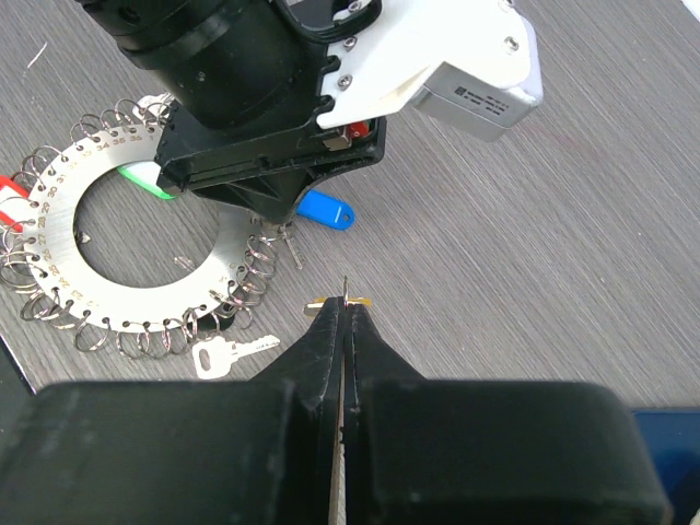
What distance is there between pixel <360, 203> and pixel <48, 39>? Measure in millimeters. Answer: About 247mm.
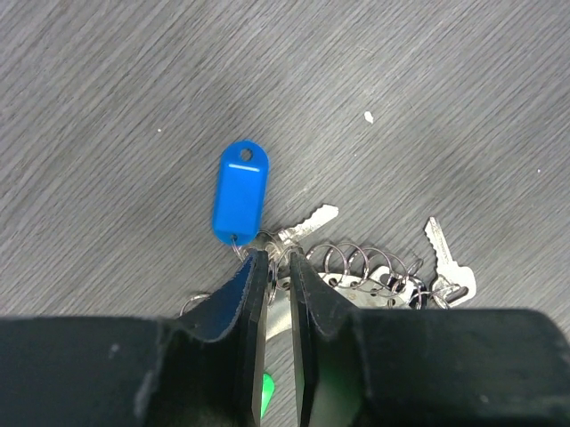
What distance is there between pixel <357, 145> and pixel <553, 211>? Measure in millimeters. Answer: About 115mm.
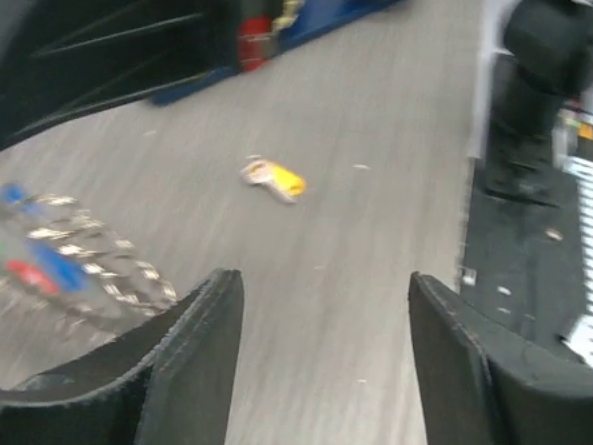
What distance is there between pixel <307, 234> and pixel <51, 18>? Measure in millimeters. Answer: About 300mm.
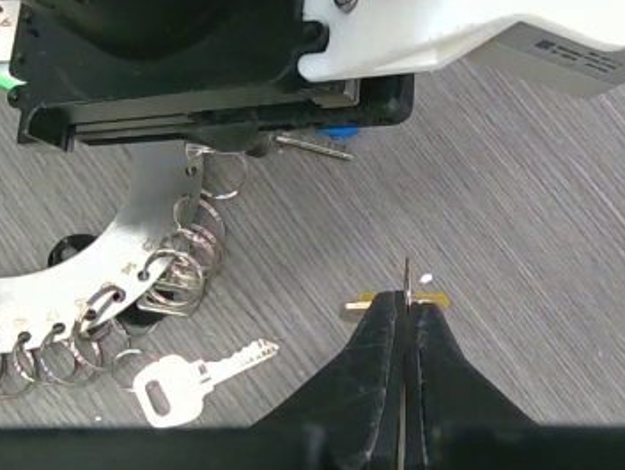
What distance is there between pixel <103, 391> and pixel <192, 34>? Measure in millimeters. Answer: About 159mm.
